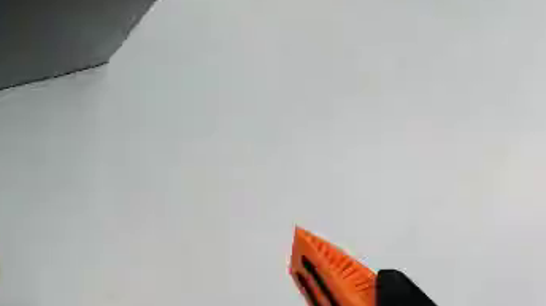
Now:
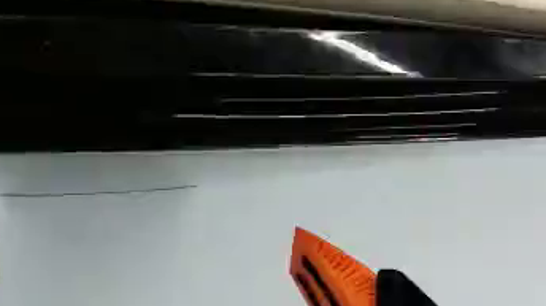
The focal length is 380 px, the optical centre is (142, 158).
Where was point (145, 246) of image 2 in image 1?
[57, 128]
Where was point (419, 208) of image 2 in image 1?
[333, 73]
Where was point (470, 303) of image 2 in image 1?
[382, 160]
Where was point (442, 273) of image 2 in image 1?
[355, 134]
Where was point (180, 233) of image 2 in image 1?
[93, 113]
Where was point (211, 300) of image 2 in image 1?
[132, 175]
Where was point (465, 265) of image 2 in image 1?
[377, 125]
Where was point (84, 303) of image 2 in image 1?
[0, 189]
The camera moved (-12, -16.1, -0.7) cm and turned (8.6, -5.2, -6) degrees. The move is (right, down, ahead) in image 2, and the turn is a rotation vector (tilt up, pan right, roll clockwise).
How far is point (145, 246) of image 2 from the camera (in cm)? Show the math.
Match in image 1: (57, 128)
Lens distortion: small
Corrected for the turn = (57, 128) rotated by (-8.6, 5.2, 6) degrees = (93, 178)
Shift in y = 178 - 246 = -68 px
Pixels from centre = 178 - 158 = 20 px
Depth = (focal length × move down - pixels from centre × move ahead) / shift = (380 × (-16.1) - 20 × (-0.7)) / (-68) = (-6118 - (-14)) / (-68) = -6104 / (-68) = 89.8 cm
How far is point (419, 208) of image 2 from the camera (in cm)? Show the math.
Match in image 1: (333, 73)
Lens distortion: small
Corrected for the turn = (333, 73) rotated by (-8.6, 5.2, 6) degrees = (380, 151)
Shift in y = 151 - 208 = -57 px
Pixels from centre = 151 - 158 = -7 px
Depth = (focal length × move down - pixels from centre × move ahead) / shift = (380 × (-16.1) - (-7) × (-0.7)) / (-57) = (-6118 - 4.9) / (-57) = -6122.9 / (-57) = 107.4 cm
